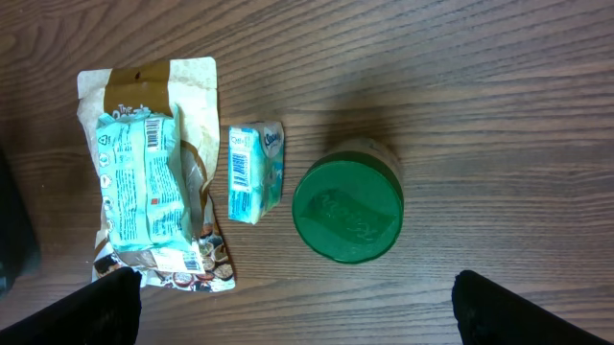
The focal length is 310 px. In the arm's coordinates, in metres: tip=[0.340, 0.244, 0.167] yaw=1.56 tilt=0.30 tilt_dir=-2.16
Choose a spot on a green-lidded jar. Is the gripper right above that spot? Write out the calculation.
Green-lidded jar: at (348, 193)
Spot straight below the gripper: (343, 191)
Gap right in the image ~ 0.003 m
Gap up in the image ~ 0.000 m
Image right, in the arm's axes = (cos(yaw), sin(yaw)) = (cos(1.56), sin(1.56)) = (0.011, 1.000)
Image up, in the arm's axes = (-sin(yaw), cos(yaw)) = (-1.000, 0.011)
Move = gap right * image right + gap up * image up = 0.003 * (0.011, 1.000) + 0.000 * (-1.000, 0.011) = (0.000, 0.003) m
New position = tip + move = (0.340, 0.244) + (0.000, 0.003) = (0.340, 0.247) m
Length of the move = sqrt(0.000**2 + 0.003**2) = 0.003 m
Lined up (within 0.02 m)? 0.003 < 0.02, so yes
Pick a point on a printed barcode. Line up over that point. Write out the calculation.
Printed barcode: at (152, 123)
Spot straight below the gripper: (343, 191)
Gap right in the image ~ -0.172 m
Gap up in the image ~ 0.028 m
Image right, in the arm's axes = (cos(yaw), sin(yaw)) = (cos(1.56), sin(1.56)) = (0.011, 1.000)
Image up, in the arm's axes = (-sin(yaw), cos(yaw)) = (-1.000, 0.011)
Move = gap right * image right + gap up * image up = -0.172 * (0.011, 1.000) + 0.028 * (-1.000, 0.011) = (-0.030, -0.172) m
New position = tip + move = (0.340, 0.244) + (-0.030, -0.172) = (0.310, 0.072) m
Length of the move = sqrt((-0.030)**2 + (-0.172)**2) = 0.175 m
Lined up already (within 0.02 m)? 0.175 >= 0.02, so no
